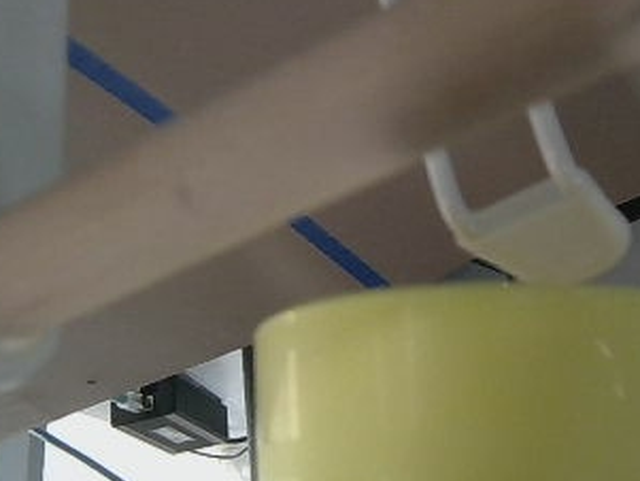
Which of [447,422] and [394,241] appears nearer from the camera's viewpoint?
[447,422]

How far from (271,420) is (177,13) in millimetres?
229

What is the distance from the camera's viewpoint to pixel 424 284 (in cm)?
48.3

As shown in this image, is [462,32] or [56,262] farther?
[56,262]

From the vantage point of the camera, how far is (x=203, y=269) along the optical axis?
1.485 feet

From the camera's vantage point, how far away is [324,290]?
47.9 centimetres

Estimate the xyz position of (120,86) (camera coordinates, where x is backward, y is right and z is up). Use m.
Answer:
(-0.341, -0.067, 0.052)

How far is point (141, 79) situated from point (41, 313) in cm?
24.5

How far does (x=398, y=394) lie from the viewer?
0.300 feet

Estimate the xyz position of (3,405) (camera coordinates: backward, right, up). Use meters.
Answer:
(-0.559, -0.172, -0.090)

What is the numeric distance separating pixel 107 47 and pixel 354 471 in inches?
10.05

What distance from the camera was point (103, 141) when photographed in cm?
36.5

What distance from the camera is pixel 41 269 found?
10.0 cm

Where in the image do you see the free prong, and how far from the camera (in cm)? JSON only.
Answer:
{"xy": [536, 228], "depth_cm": 13.5}

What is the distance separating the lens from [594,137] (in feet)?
1.271

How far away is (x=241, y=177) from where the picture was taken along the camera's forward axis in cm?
8.7

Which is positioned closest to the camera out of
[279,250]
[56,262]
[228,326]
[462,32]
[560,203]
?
[462,32]

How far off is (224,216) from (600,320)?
36 mm
